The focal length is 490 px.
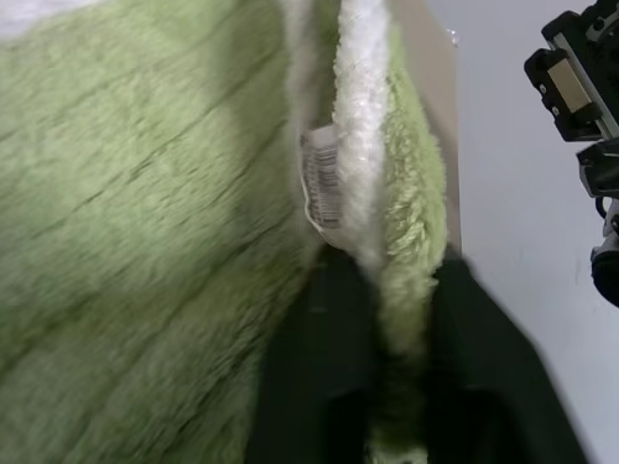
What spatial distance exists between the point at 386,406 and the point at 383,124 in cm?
4.2

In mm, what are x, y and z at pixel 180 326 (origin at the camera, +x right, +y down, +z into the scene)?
(-20, 15, 79)

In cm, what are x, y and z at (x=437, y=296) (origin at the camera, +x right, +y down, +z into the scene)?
(1.8, 0.9, 6.8)

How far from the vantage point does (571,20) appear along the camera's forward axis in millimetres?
155

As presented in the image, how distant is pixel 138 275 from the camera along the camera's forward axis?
0.078 meters

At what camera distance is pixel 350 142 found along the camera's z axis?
0.244ft

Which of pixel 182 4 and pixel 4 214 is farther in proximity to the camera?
pixel 182 4

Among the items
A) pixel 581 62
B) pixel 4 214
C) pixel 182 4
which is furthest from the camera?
pixel 581 62

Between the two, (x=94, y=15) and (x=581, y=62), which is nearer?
(x=94, y=15)

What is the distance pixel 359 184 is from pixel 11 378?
0.054 m

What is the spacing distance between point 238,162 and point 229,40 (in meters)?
0.027

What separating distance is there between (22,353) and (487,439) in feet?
0.203

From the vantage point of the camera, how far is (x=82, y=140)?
76 mm

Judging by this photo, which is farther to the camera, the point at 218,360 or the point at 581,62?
the point at 581,62

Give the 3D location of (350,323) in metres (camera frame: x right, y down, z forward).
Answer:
(0.005, 0.012, 0.064)

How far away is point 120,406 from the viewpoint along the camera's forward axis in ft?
0.230

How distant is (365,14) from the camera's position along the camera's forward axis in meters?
0.080

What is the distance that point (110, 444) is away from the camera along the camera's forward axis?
0.069 metres

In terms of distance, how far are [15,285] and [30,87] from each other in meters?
0.030

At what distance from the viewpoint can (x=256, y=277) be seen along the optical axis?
0.088 meters

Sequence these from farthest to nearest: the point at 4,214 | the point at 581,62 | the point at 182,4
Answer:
the point at 581,62 > the point at 182,4 > the point at 4,214

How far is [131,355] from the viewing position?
0.072 m

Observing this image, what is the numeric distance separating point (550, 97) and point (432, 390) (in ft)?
0.444
